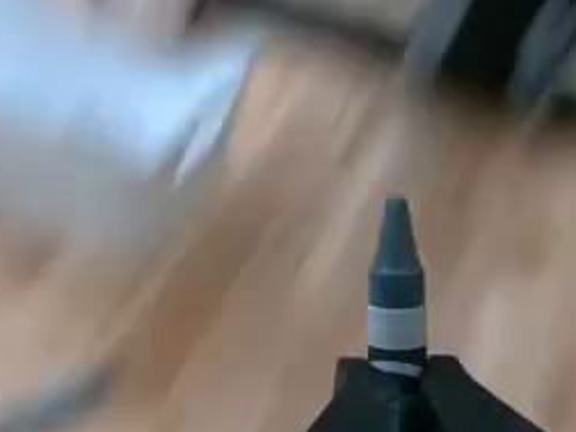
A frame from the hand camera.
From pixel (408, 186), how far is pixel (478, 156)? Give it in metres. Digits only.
0.074
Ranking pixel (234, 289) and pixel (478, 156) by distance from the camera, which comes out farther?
pixel (478, 156)
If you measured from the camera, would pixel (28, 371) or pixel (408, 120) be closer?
pixel (28, 371)
